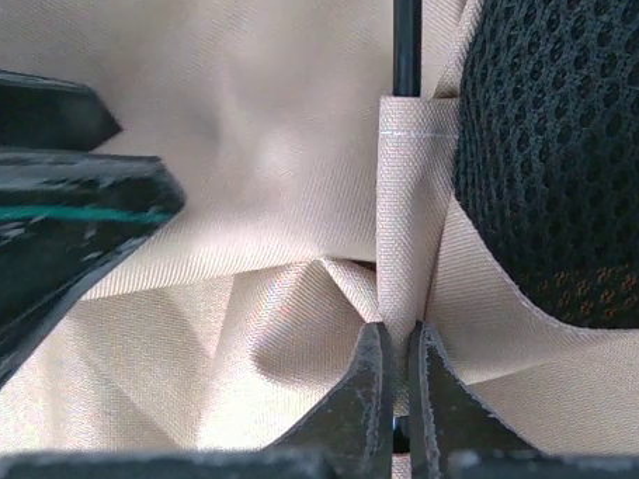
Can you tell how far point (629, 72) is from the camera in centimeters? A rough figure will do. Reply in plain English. Around 11cm.
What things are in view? Tan fabric with a narrow sleeve, a thin black rod, black mesh, dark gripper fingers and a dark object with a green stripe.
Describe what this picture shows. A dark gripper pinches a narrow tan fabric sleeve with a thin black rod running into it, next to a panel of black mesh.
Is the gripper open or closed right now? Closed on the tan fabric
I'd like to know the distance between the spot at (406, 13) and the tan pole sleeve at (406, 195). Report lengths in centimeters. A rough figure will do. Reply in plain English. They're about 4cm apart.
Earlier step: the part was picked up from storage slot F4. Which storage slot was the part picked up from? Slot F4
